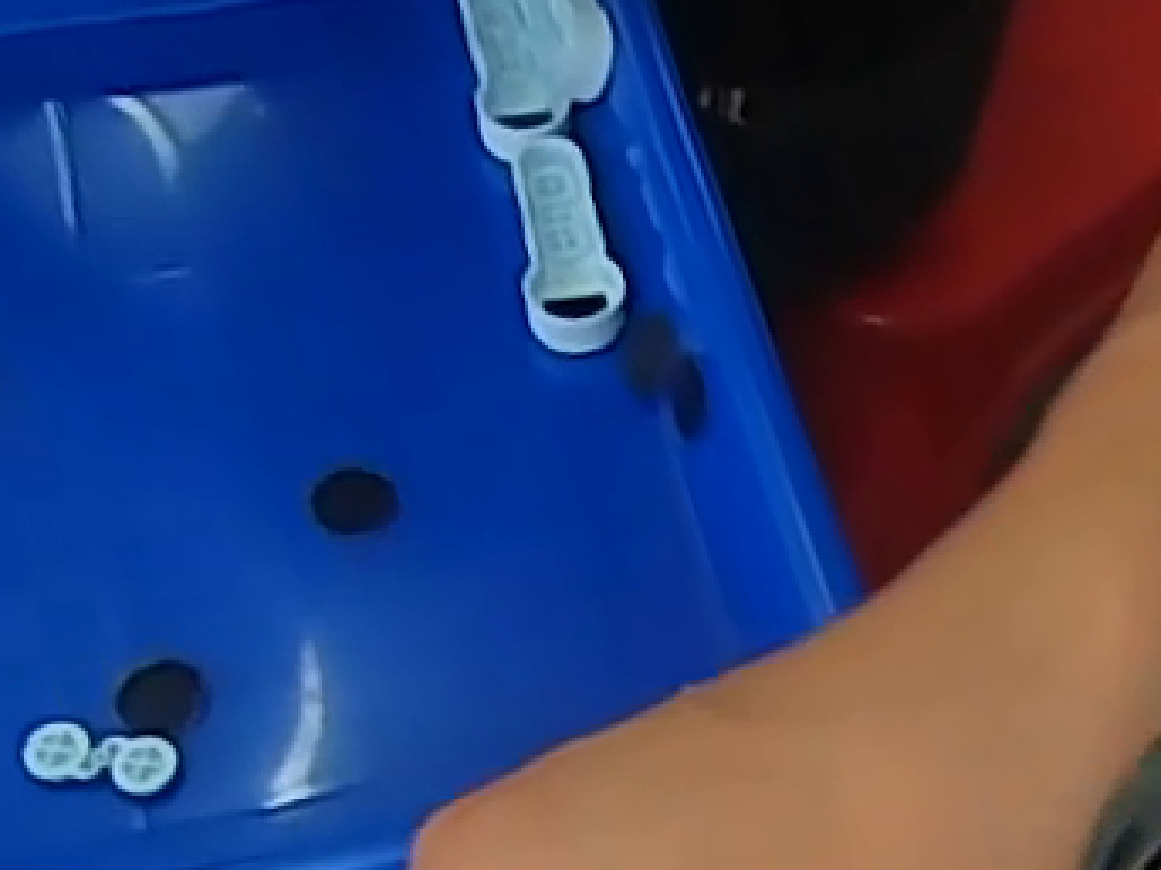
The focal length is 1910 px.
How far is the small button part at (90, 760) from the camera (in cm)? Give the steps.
Edges: (20, 749), (180, 771)
True span ≈ 2.7 cm
Span in the image = sqrt((180 - 20)^2 + (771 - 749)^2) = 162 px
Distance from the camera = focal length * true span / span in the image = 1910 * 2.7 / 162 = 31.8 cm
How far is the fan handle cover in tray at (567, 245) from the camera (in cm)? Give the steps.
Edges: (545, 134), (587, 356)
True span ≈ 4.5 cm
Span in the image = sqrt((587 - 545)^2 + (356 - 134)^2) = 226 px
Distance from the camera = focal length * true span / span in the image = 1910 * 4.5 / 226 = 38.0 cm
